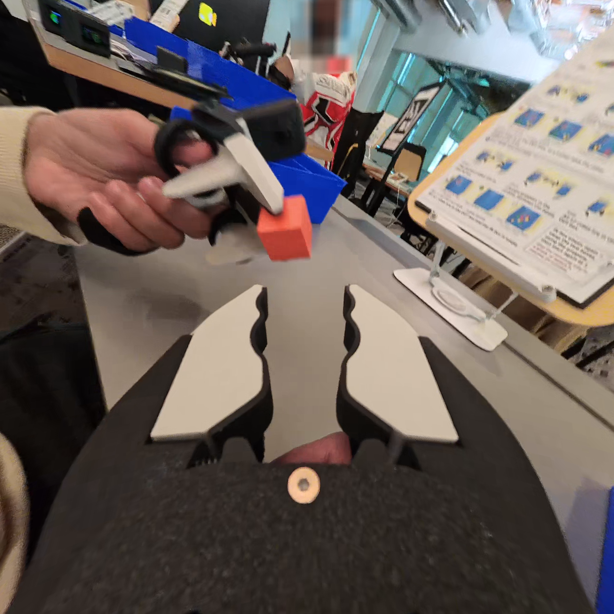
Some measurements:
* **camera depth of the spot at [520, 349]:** 0.500 metres
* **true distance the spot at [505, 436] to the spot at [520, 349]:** 0.574 metres
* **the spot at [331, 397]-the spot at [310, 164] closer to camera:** the spot at [331, 397]
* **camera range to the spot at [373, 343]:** 0.089 metres
